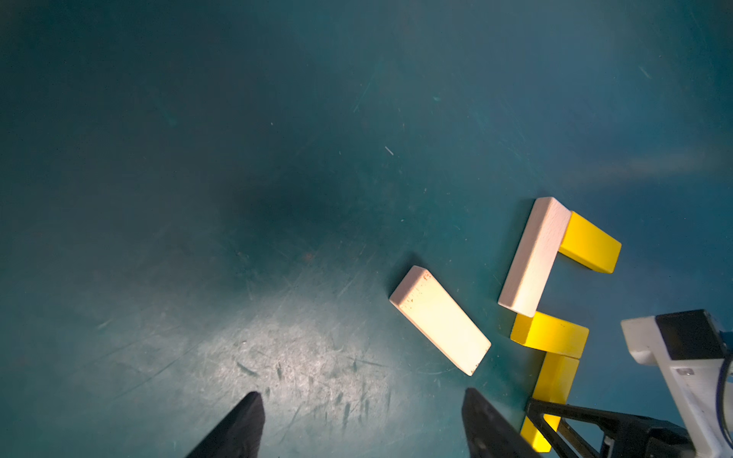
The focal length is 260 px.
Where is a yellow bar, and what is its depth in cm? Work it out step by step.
Position in the image: (589, 245)
Edge pixels: (581, 263), (599, 229)
Span in pixels = √((599 - 581)² + (263 - 229)²) = 38 px
Actual span ≈ 3.3 cm
Depth = focal length · actual span / span in pixels = 260 · 3.3 / 38 = 22.6 cm
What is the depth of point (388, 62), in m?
0.146
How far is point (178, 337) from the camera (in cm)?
12.4
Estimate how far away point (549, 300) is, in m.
0.234
